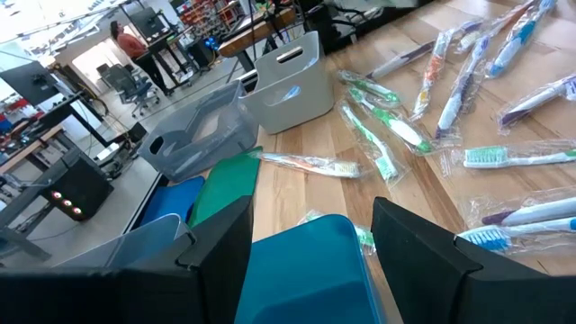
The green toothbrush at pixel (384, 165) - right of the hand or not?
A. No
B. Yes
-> B
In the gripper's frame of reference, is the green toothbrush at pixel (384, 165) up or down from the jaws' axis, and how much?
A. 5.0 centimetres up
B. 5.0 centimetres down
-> B
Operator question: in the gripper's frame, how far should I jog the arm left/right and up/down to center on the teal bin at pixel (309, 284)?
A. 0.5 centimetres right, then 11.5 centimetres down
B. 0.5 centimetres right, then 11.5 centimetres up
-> A
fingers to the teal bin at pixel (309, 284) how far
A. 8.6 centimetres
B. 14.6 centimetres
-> B
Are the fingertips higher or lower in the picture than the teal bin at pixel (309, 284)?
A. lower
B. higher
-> B
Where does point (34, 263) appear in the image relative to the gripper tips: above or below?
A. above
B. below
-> B
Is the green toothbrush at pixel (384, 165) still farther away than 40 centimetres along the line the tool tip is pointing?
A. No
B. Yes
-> A
